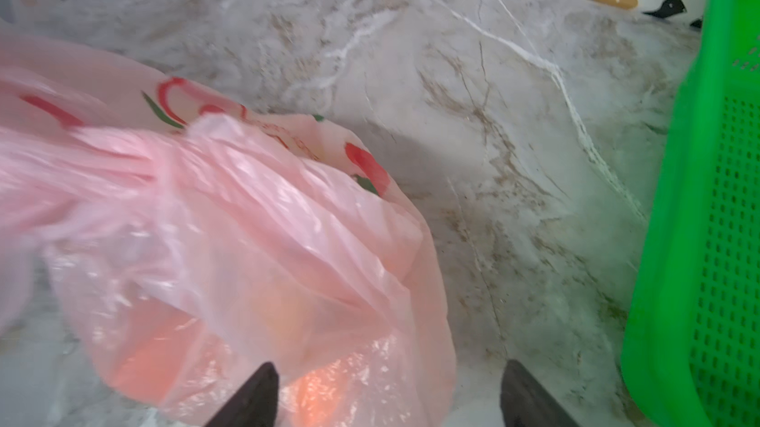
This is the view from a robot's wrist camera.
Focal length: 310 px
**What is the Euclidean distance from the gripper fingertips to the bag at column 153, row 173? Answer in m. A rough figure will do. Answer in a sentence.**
The distance from the fingertips to the bag at column 153, row 173 is 0.12 m.

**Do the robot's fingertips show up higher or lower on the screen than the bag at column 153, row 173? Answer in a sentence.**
The robot's fingertips are lower in the photo.

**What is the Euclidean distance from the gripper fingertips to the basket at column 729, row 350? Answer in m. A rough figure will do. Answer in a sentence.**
The distance from the fingertips to the basket at column 729, row 350 is 0.27 m.

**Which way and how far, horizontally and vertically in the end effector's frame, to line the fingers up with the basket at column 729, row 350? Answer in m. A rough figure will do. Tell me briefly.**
Shift 0.23 m to the right and 0.09 m down.

